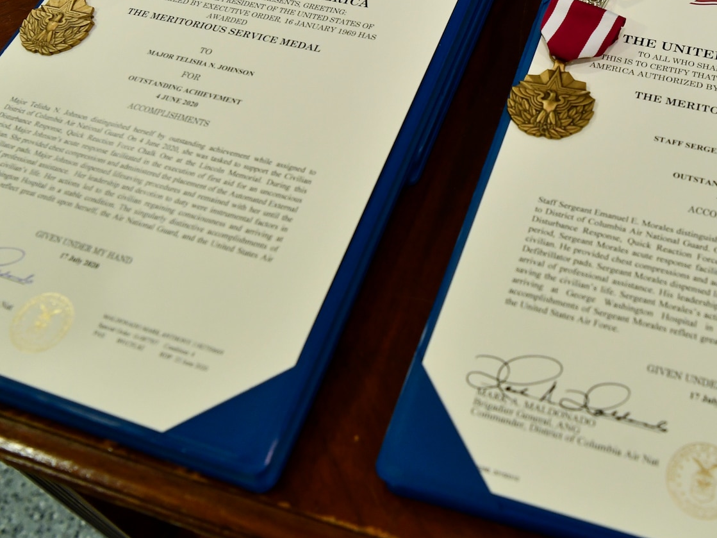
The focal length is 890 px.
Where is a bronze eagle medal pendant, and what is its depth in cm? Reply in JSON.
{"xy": [550, 103], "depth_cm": 40.4}
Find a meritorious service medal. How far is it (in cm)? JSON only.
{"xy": [566, 44], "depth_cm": 41.7}
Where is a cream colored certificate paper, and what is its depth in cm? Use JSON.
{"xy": [169, 167], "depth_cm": 39.1}
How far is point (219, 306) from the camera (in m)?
0.36
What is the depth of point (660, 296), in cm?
35.2
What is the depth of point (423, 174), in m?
0.42
